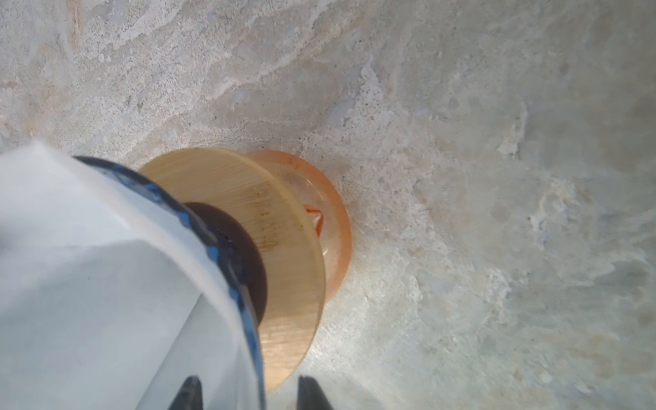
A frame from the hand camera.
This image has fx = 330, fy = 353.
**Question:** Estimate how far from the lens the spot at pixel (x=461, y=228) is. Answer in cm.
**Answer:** Approx. 21 cm.

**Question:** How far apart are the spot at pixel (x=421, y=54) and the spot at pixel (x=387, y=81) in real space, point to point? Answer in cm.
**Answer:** Approx. 2 cm.

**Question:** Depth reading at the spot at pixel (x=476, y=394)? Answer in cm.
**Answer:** Approx. 22 cm.

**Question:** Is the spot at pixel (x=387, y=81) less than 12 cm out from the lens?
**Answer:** No.

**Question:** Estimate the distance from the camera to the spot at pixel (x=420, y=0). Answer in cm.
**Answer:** Approx. 19 cm.

